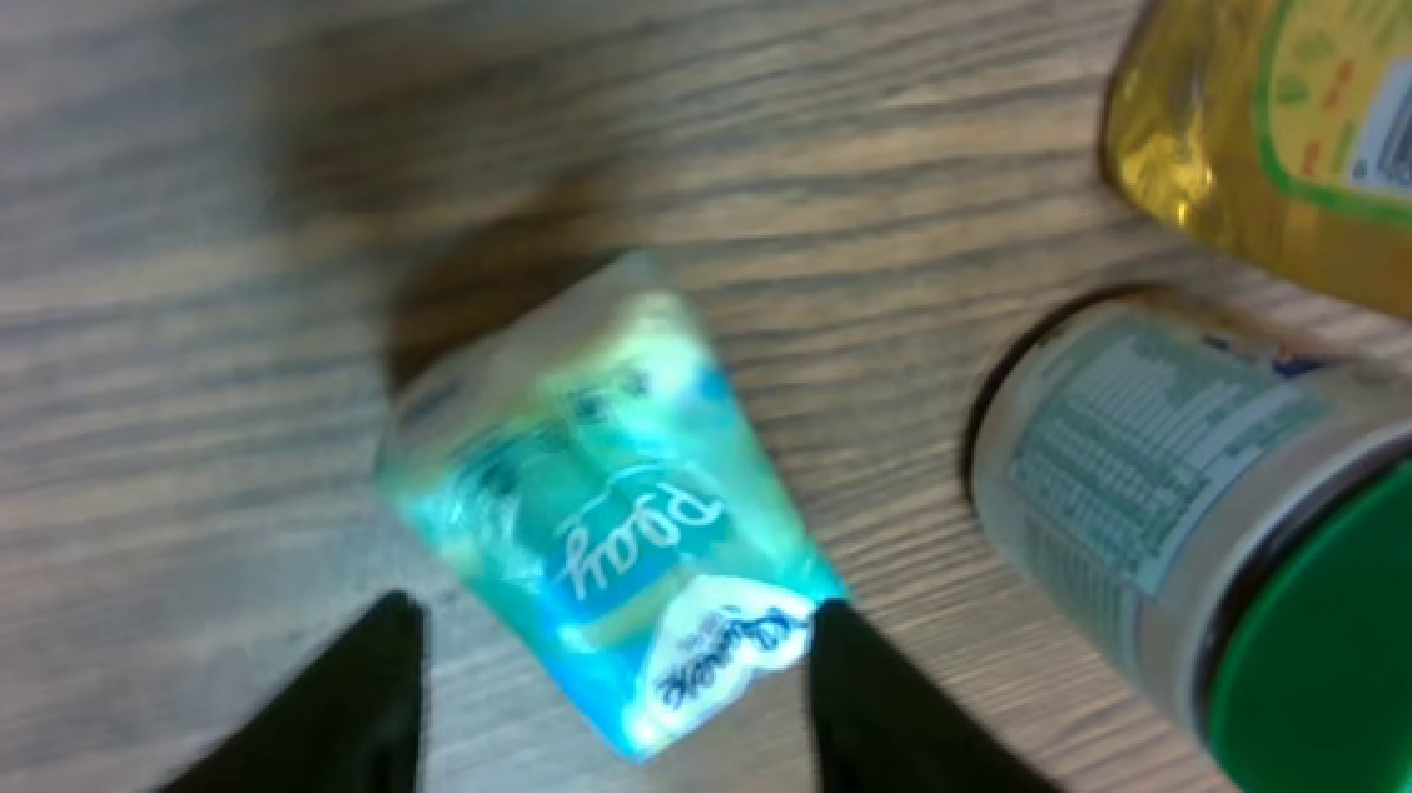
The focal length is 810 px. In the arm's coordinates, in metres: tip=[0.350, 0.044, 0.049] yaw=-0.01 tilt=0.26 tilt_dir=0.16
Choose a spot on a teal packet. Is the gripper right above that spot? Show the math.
Teal packet: pixel (577, 469)
Spot straight below the gripper: (603, 538)
Gap right in the picture ≈ -0.003 m
Gap up in the picture ≈ 0.009 m
Picture right, in the arm's axes = (cos(yaw), sin(yaw)) = (cos(-0.01), sin(-0.01)) = (1.000, -0.010)
Picture up, in the arm's axes = (-sin(yaw), cos(yaw)) = (0.010, 1.000)
Move = gap right × picture right + gap up × picture up = -0.003 × (1.000, -0.010) + 0.009 × (0.010, 1.000) = (-0.003, 0.009) m
Goal = tip + move = (0.350, 0.044) + (-0.003, 0.009) = (0.347, 0.053) m
Length of the move = √((-0.003)² + 0.009²) = 0.009 m
Lined up (within 0.02 m)? 0.009 < 0.02, so yes
